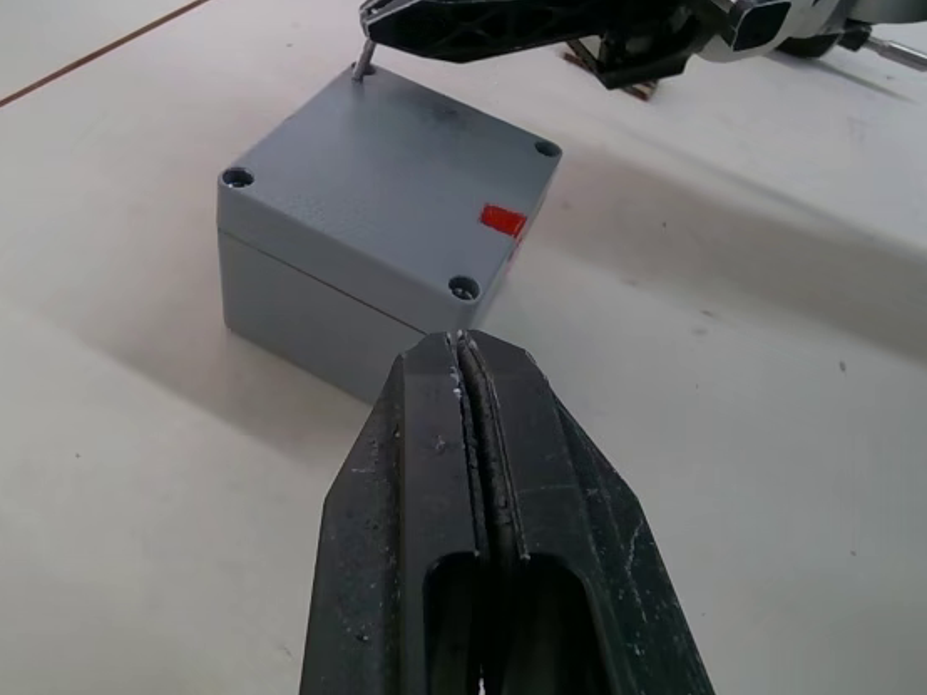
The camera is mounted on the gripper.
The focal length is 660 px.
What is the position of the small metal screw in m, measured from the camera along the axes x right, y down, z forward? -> (-0.009, -0.072, 0.199)
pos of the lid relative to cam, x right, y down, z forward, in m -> (0.000, -0.027, 0.172)
